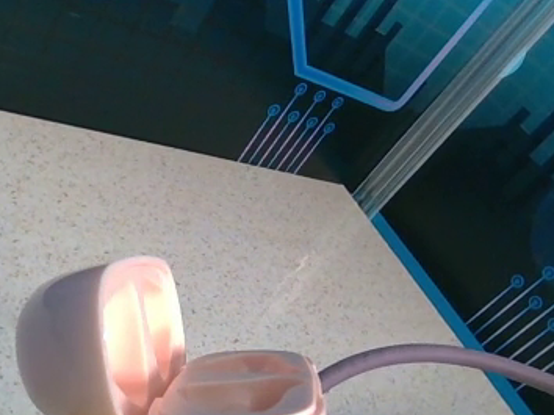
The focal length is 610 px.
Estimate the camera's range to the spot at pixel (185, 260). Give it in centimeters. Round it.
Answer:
The camera is 59 centimeters from the spot at pixel (185, 260).
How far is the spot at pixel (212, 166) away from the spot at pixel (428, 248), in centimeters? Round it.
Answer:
Best guess: 38 centimeters.
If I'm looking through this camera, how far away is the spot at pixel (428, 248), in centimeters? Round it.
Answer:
I'd say 95 centimeters.
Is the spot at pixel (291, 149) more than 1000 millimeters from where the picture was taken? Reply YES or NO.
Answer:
NO
